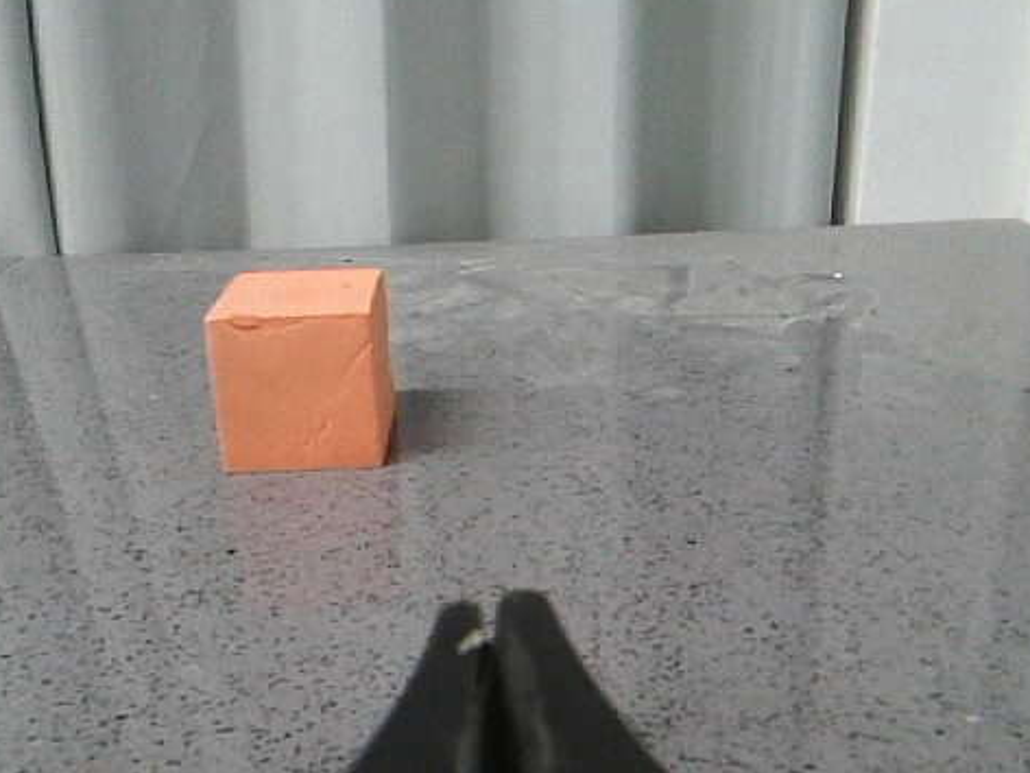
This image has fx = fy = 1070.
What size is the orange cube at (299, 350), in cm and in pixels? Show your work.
Physical span ≈ 8.0 cm
Endpoints: (296, 272), (304, 468)
Span in pixels = sqrt((304 - 296)^2 + (468 - 272)^2) = 196 px
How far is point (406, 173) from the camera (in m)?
0.725
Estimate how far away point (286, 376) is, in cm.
39.2
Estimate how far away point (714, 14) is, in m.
0.690
